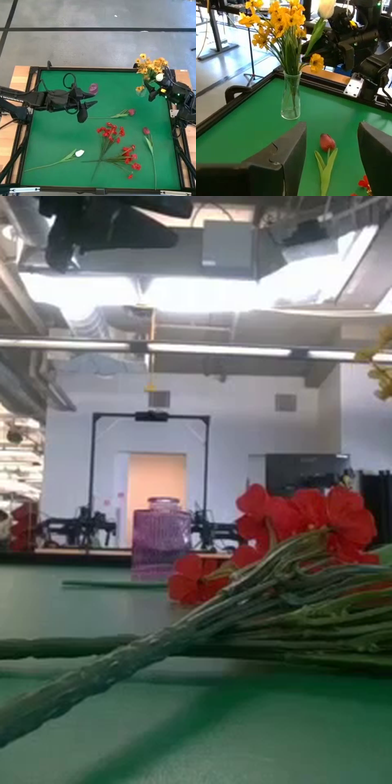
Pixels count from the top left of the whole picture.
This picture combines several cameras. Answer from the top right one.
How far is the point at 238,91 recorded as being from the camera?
0.59 m

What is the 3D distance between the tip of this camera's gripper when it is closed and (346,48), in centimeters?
28.4

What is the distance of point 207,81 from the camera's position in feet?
7.30

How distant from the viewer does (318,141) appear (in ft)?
1.49

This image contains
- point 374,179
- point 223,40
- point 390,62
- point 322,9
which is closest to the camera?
point 374,179

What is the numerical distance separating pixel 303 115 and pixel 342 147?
0.15 m

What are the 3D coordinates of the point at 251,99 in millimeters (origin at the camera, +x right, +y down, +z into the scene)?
(-134, 6, 585)

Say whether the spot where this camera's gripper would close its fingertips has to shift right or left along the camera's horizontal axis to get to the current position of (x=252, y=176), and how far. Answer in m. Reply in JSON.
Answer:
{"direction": "left", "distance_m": 0.032}

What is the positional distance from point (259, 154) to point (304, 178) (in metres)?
0.34

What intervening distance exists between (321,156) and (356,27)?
307mm

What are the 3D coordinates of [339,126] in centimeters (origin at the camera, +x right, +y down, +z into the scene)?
(13.3, 8.3, 49.7)

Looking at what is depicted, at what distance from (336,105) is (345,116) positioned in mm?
58

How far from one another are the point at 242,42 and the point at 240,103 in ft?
9.66

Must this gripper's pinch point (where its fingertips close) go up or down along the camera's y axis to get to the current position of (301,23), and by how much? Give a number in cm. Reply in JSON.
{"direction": "up", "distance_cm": 17.0}

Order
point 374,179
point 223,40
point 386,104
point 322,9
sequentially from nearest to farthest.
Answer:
point 374,179 < point 322,9 < point 386,104 < point 223,40

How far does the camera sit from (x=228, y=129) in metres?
0.48

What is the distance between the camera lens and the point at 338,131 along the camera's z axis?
483 millimetres

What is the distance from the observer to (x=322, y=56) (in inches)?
14.89

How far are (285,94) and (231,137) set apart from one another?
0.566 feet

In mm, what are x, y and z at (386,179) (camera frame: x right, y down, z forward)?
(37, 33, 66)

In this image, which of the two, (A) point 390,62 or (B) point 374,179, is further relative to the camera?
(A) point 390,62

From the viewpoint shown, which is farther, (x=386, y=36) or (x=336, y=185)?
(x=386, y=36)

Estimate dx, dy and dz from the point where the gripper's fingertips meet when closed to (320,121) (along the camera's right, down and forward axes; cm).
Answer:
(5.6, 4.9, 40.6)

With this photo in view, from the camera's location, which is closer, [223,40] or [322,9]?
[322,9]

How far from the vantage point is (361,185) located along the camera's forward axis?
0.35 metres

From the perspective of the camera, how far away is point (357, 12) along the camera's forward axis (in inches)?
14.89

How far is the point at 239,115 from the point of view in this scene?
0.53m
